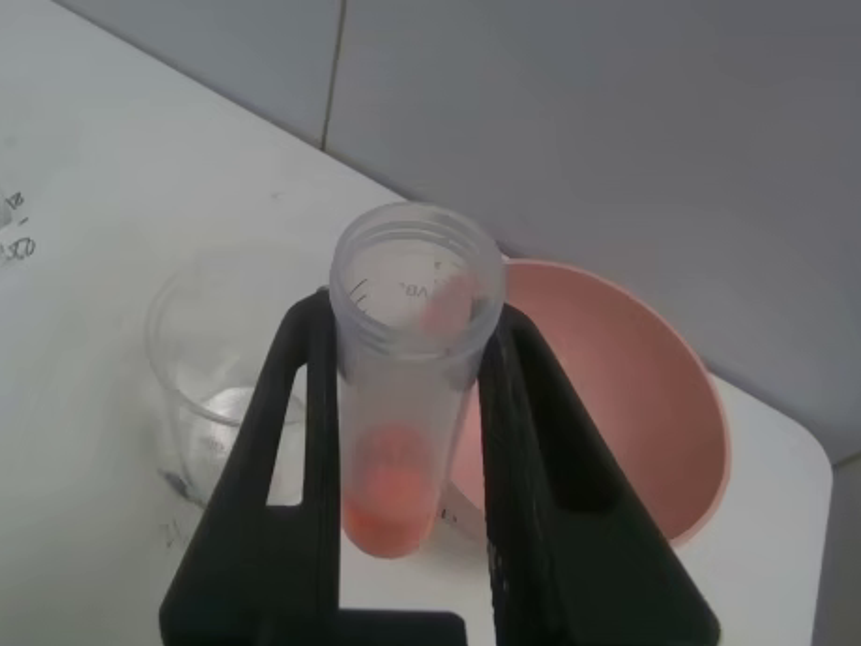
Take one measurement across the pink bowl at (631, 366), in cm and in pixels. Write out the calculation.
Physical size ≈ 13.1 cm
Edges: (558, 264), (718, 501)
Apparent size = sqrt((718 - 558)^2 + (501 - 264)^2) = 286 px
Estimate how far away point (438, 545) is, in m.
0.30
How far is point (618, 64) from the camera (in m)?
0.30
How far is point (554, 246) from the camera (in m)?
0.39
